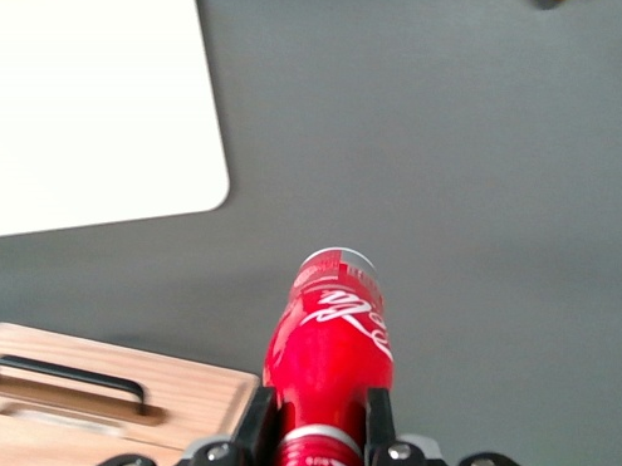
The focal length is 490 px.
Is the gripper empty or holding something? The gripper is holding something.
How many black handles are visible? There is one black handle.
At what distance from the camera does pixel [138, 168] appear? Tell me briefly. The depth at pixel [138, 168] is 56.8 cm.
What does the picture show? A gripper holds a red Coca-Cola container above a grey surface, with a white board-like object and a wooden item with a black handle nearby.
